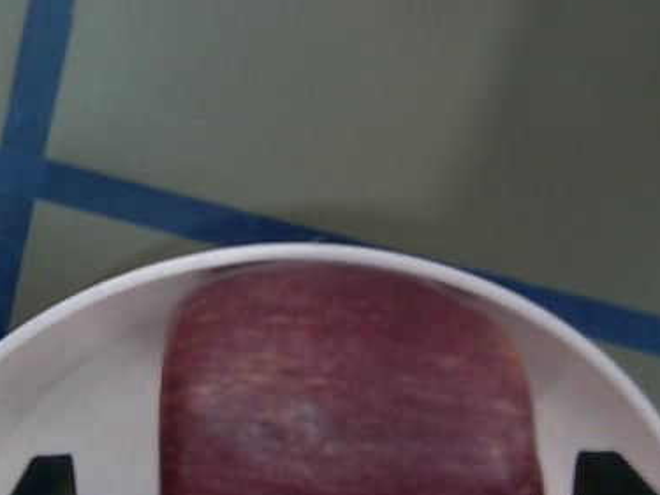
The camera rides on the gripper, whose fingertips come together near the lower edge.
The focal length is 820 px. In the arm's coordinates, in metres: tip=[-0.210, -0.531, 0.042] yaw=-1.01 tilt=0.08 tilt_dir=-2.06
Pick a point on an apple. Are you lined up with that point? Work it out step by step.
Apple: at (351, 474)
Going straight down, the gripper lands at: (321, 479)
Error right in the picture ~ 0.001 m
Error up in the picture ~ 0.019 m
Picture right, in the arm's axes = (cos(yaw), sin(yaw)) = (cos(-1.01), sin(-1.01)) = (0.532, -0.847)
Picture up, in the arm's axes = (-sin(yaw), cos(yaw)) = (0.847, 0.532)
Move = error right * picture right + error up * picture up = 0.001 * (0.532, -0.847) + 0.019 * (0.847, 0.532) = (0.017, 0.009) m
Target = tip + move = (-0.210, -0.531) + (0.017, 0.009) = (-0.193, -0.522) m
Distance to move = sqrt(0.017**2 + 0.009**2) = 0.019 m
Lined up (within 0.02 m)? 0.019 < 0.02, so yes
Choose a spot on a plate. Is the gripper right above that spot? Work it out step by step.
Plate: at (69, 386)
Going straight down, the gripper lands at: (321, 479)
Error right in the picture ~ -0.054 m
Error up in the picture ~ 0.006 m
Picture right, in the arm's axes = (cos(yaw), sin(yaw)) = (cos(-1.01), sin(-1.01)) = (0.532, -0.847)
Picture up, in the arm's axes = (-sin(yaw), cos(yaw)) = (0.847, 0.532)
Move = error right * picture right + error up * picture up = -0.054 * (0.532, -0.847) + 0.006 * (0.847, 0.532) = (-0.024, 0.049) m
Target = tip + move = (-0.210, -0.531) + (-0.024, 0.049) = (-0.234, -0.482) m
Distance to move = sqrt((-0.024)**2 + 0.049**2) = 0.055 m
Lined up (within 0.02 m)? 0.055 >= 0.02, so no
